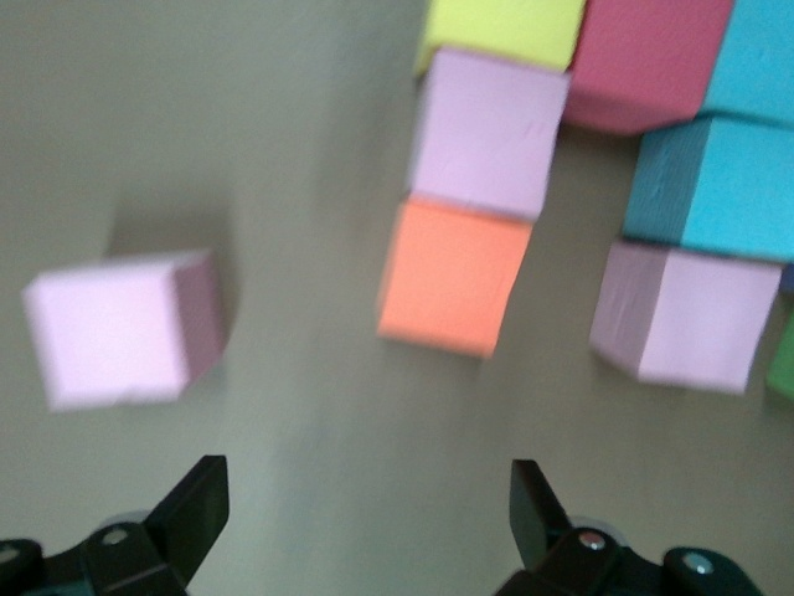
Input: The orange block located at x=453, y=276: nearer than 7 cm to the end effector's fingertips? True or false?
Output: false
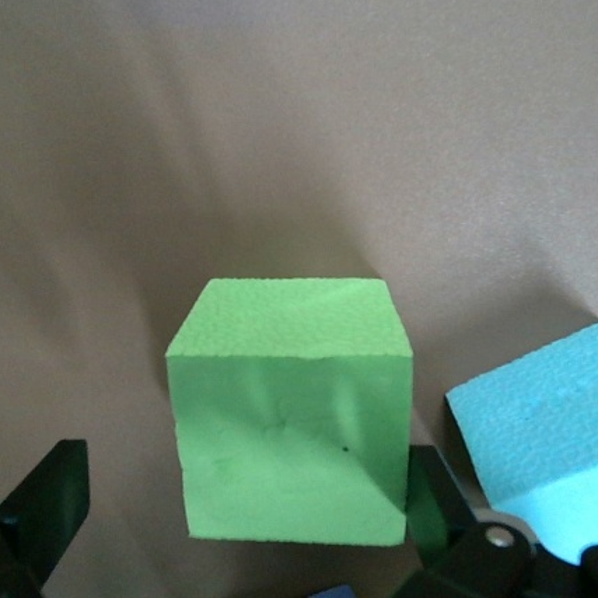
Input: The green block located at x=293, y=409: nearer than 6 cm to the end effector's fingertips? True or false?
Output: true
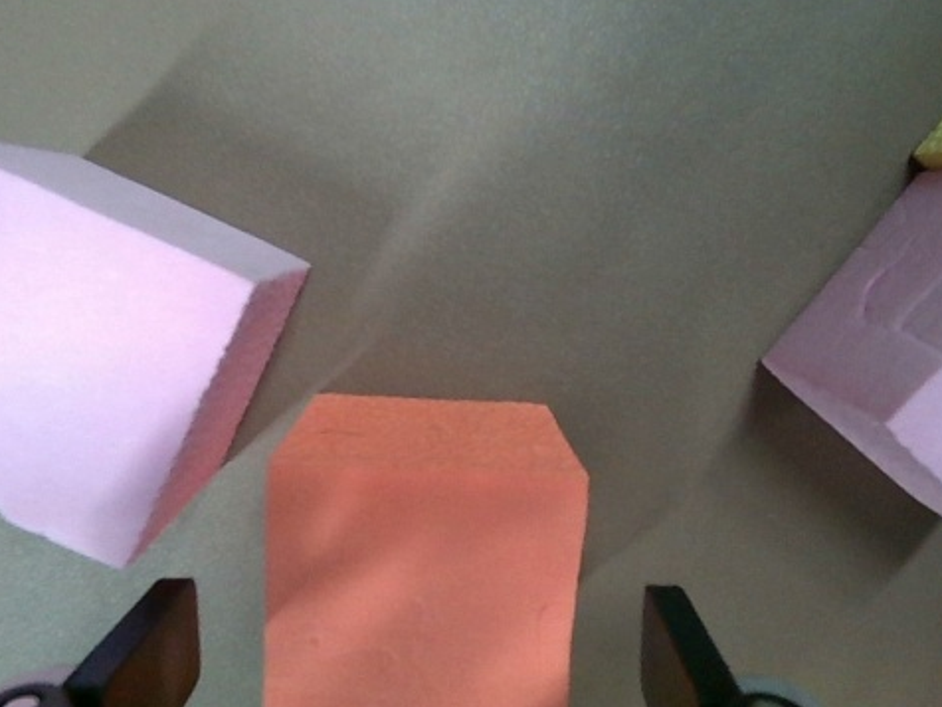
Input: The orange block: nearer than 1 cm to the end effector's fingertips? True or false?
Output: false
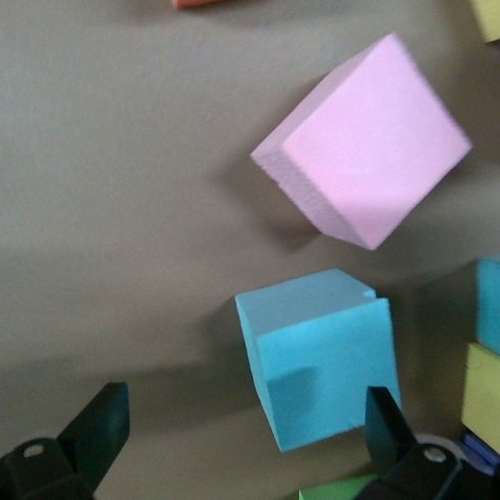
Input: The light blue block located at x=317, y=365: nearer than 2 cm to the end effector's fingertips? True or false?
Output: false
